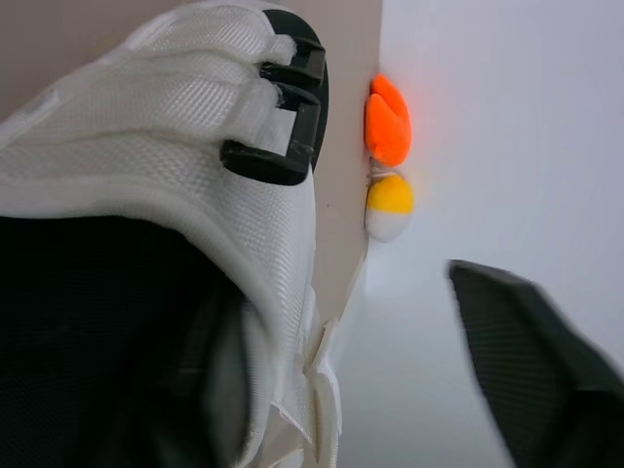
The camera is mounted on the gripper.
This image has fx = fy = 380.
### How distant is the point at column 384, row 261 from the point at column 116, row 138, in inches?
22.2 in

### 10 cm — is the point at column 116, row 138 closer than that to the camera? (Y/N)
Y

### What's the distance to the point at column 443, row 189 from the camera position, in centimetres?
52.3 cm

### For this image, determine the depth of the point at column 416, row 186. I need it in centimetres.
52.8 cm

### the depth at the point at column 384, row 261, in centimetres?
61.4 cm

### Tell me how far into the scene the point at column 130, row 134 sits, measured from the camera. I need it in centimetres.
7.4 cm

